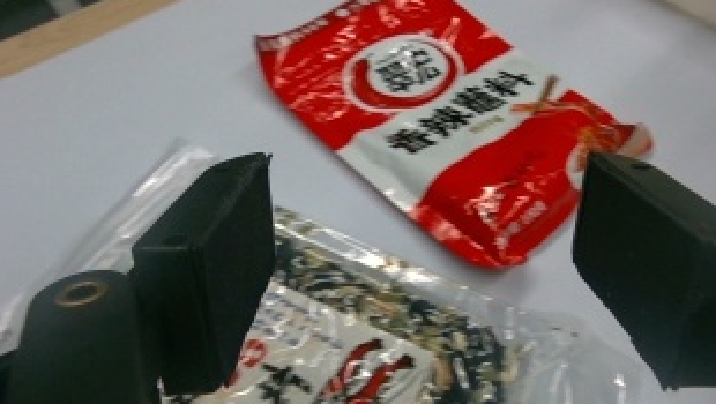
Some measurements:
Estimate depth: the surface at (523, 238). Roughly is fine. 9 in
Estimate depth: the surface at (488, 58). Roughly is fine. 13 in
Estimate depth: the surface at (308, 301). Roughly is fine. 9 in
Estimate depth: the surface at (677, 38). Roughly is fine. 14 in
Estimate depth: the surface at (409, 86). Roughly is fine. 13 in
